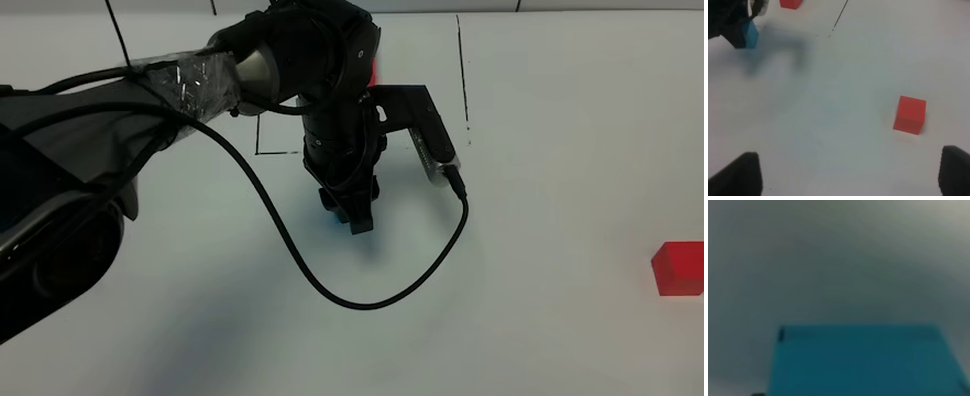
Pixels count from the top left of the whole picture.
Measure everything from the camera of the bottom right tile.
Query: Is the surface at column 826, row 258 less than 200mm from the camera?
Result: Yep
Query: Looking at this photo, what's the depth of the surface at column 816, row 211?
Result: The camera is 122mm from the surface at column 816, row 211.
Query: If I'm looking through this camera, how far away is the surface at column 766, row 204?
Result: The camera is 121mm from the surface at column 766, row 204.
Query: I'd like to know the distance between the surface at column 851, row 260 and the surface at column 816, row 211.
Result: 20mm or so.
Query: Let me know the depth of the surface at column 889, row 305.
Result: Around 135mm.
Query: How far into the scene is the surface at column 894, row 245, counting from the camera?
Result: About 126mm.
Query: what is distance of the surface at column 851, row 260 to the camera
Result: It's about 128mm away.
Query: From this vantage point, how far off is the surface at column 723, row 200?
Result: 121mm, roughly.
